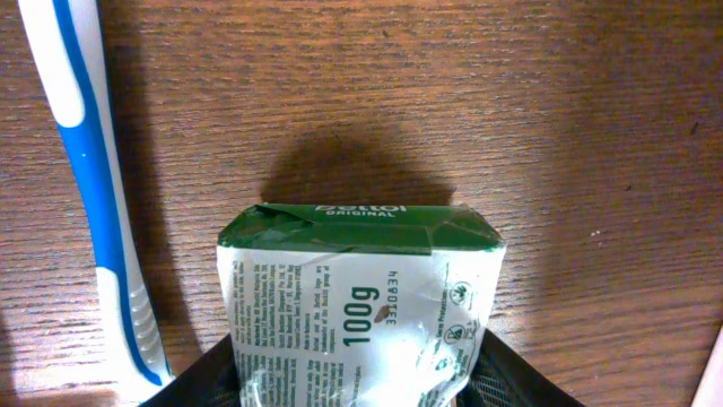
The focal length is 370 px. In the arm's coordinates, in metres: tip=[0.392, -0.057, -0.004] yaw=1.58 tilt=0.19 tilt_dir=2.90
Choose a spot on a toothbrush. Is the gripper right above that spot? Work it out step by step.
Toothbrush: pixel (61, 22)
Where the gripper would land: (358, 333)
Gap right in the image ≈ -0.055 m
Gap up in the image ≈ 0.072 m
Image right, in the arm's axes = (cos(yaw), sin(yaw)) = (cos(1.58), sin(1.58)) = (-0.009, 1.000)
Image up, in the arm's axes = (-sin(yaw), cos(yaw)) = (-1.000, -0.009)
Move = gap right × image right + gap up × image up = -0.055 × (-0.009, 1.000) + 0.072 × (-1.000, -0.009) = (-0.072, -0.056) m
New position = tip + move = (0.392, -0.057) + (-0.072, -0.056) = (0.320, -0.113) m
Distance to move = √((-0.072)² + (-0.056)²) = 0.091 m
Lined up (within 0.02 m)? 0.091 ≥ 0.02, so no
